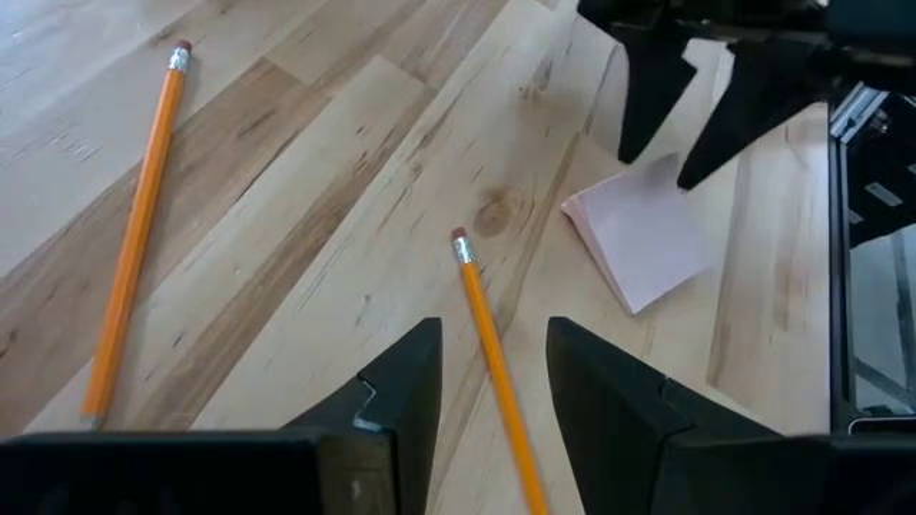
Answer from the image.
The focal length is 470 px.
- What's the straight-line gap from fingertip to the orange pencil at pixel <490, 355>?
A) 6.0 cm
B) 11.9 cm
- B
